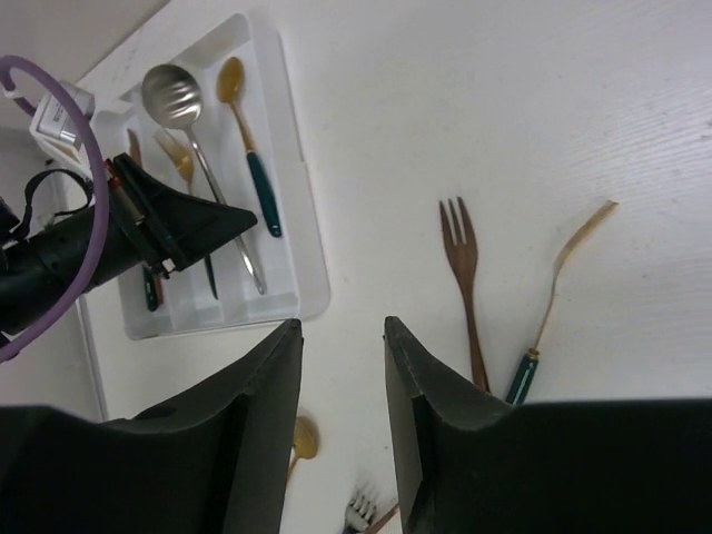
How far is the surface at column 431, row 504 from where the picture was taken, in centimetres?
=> 6.4 centimetres or so.
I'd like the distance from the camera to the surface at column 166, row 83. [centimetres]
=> 36.5 centimetres.
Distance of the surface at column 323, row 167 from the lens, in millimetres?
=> Approximately 381 millimetres.
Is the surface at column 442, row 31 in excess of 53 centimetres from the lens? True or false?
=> false
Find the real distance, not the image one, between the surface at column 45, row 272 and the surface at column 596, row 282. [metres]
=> Around 0.371 metres.
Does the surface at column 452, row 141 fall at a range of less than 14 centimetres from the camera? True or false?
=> false
